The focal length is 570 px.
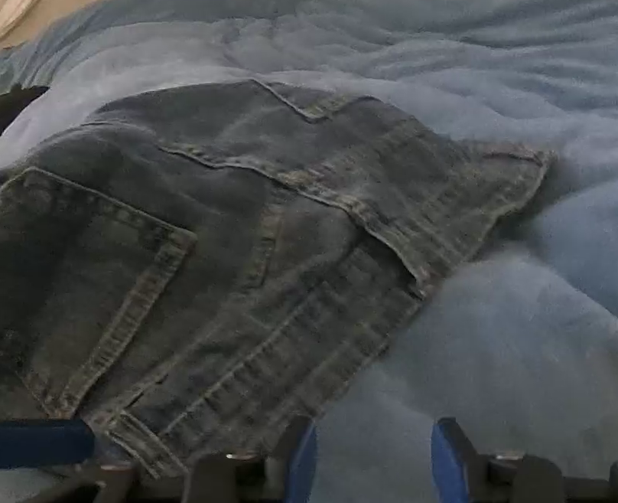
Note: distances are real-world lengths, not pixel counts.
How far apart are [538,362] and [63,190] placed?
0.266 m

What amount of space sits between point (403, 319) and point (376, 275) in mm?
28

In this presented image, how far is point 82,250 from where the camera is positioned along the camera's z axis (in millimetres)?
306

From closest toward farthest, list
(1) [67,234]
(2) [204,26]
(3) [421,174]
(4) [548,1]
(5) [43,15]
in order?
(1) [67,234]
(3) [421,174]
(4) [548,1]
(2) [204,26]
(5) [43,15]

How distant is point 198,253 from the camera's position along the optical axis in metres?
0.314

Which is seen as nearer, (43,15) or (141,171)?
(141,171)

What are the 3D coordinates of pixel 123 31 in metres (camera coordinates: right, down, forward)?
(-0.513, -0.600, 1.427)

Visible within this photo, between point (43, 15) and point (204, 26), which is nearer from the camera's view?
point (204, 26)

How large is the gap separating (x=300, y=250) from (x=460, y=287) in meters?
0.087

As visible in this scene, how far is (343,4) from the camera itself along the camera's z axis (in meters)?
1.230

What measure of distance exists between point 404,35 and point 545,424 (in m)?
0.913

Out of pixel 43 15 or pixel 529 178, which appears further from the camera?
pixel 43 15

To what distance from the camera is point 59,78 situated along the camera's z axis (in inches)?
51.21

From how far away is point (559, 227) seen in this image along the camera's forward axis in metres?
0.325

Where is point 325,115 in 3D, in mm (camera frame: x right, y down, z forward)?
(10, -93, 385)

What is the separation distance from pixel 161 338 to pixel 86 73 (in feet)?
3.137

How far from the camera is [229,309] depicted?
0.300m

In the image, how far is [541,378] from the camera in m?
0.246

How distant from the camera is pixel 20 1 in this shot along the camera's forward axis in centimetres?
173.2

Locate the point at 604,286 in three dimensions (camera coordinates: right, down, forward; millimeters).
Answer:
(154, 17, 272)

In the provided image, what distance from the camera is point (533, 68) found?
64.2 centimetres

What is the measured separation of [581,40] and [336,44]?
0.589m

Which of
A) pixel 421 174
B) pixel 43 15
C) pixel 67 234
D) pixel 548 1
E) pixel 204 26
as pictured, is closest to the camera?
pixel 67 234
